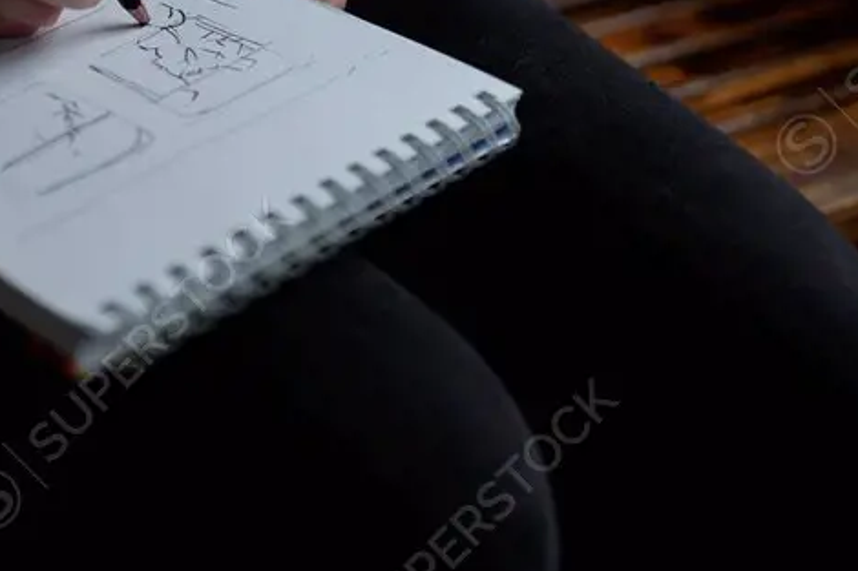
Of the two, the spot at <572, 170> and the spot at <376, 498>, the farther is the spot at <572, 170>.
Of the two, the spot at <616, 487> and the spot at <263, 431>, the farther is the spot at <616, 487>.
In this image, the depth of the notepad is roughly 65.6 cm.
